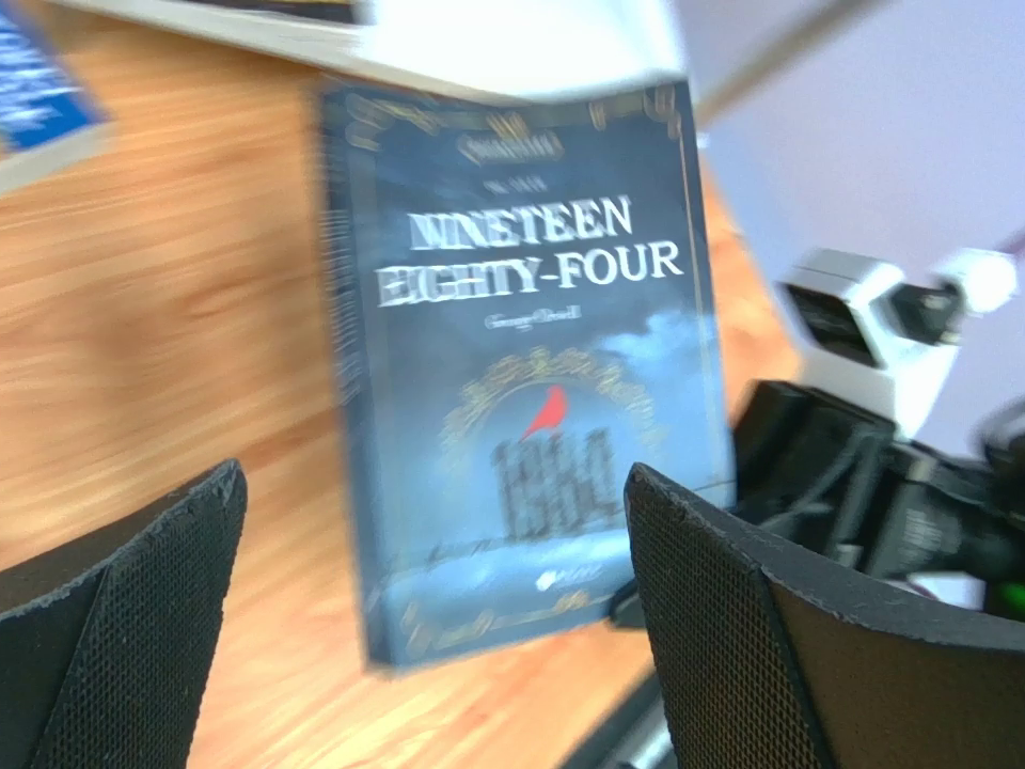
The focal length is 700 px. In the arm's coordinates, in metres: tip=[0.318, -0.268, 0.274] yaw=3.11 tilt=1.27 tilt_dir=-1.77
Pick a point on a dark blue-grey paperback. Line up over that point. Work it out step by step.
Dark blue-grey paperback: pixel (532, 417)
Going straight down, the gripper lands at: (194, 571)
Offset right in the image ≈ 0.078 m
Offset up in the image ≈ 0.045 m
Image right, in the arm's axes = (cos(yaw), sin(yaw)) = (cos(3.11), sin(3.11)) = (-1.000, 0.032)
Image up, in the arm's axes = (-sin(yaw), cos(yaw)) = (-0.032, -1.000)
Move = offset right * image right + offset up * image up = 0.078 * (-1.000, 0.032) + 0.045 * (-0.032, -1.000) = (-0.079, -0.043) m
Target = tip + move = (0.318, -0.268) + (-0.079, -0.043) = (0.239, -0.311) m
Length of the move = sqrt((-0.079)^2 + (-0.043)^2) = 0.090 m
Already lined up (within 0.02 m)? 0.090 >= 0.02, so no
